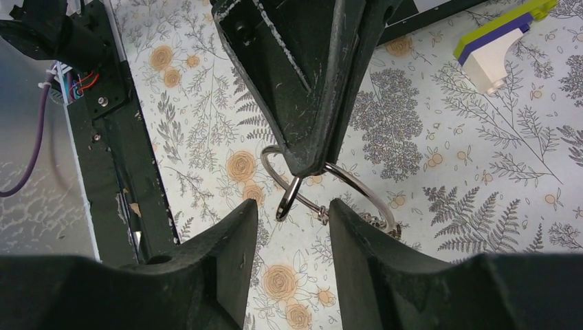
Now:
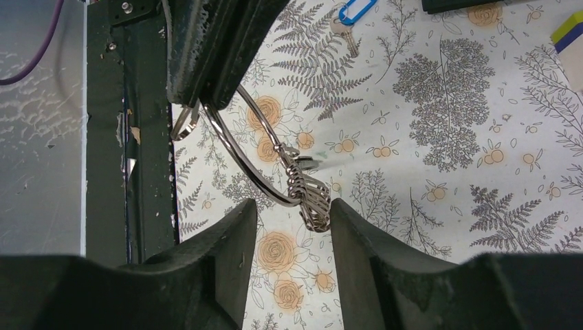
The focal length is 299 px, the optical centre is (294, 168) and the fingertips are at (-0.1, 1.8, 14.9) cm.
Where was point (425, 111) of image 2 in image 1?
[372, 134]
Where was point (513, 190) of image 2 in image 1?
[456, 183]
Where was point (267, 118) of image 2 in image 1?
[245, 170]
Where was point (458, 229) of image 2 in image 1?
[422, 227]
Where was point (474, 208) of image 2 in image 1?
[430, 206]
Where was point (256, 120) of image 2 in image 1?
[236, 174]
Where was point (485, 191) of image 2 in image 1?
[435, 190]
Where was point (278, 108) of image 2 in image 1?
[252, 159]
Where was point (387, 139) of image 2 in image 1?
[347, 165]
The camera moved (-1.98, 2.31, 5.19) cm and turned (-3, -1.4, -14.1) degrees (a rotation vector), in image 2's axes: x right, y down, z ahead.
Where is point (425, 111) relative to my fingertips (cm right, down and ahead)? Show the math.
Same point in image 1: (372, 134)
Lens distortion: small
Corrected for the turn = (372, 134) rotated by (3, 1.4, 14.1) degrees = (388, 139)
Disparity in x = 388 - 425 = -37 px
Pixels from centre = 388 - 294 = 94 px
Depth = (focal length * move right - pixels from centre * move ahead) / disparity = (299 * (-1.98) - 94 * 5.19) / (-37) = (-592.02 - 487.86) / (-37) = -1079.88 / (-37) = 29.2 cm
Right of the camera ~ 12.9 cm
Down from the camera ~ -5.7 cm
Offset = (right, down, depth) - fingertips = (12.9, -5.7, 29.2) - (-0.1, 1.8, 14.9) = (13.0, -7.5, 14.3) cm
Between the fingers? no
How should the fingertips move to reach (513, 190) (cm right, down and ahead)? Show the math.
Same point in image 1: (456, 183)
Lens distortion: small
Corrected for the turn = (456, 183) rotated by (3, 1.4, 14.1) degrees = (458, 208)
Disparity in x = 458 - 513 = -55 px
Pixels from centre = 458 - 294 = 164 px
Depth = (focal length * move right - pixels from centre * move ahead) / disparity = (299 * (-1.98) - 164 * 5.19) / (-55) = (-592.02 - 851.16) / (-55) = -1443.18 / (-55) = 26.2 cm
Right of the camera ~ 19.5 cm
Down from the camera ~ 1.9 cm
Offset = (right, down, depth) - fingertips = (19.5, 1.9, 26.2) - (-0.1, 1.8, 14.9) = (19.6, 0.1, 11.3) cm
Between the fingers? no
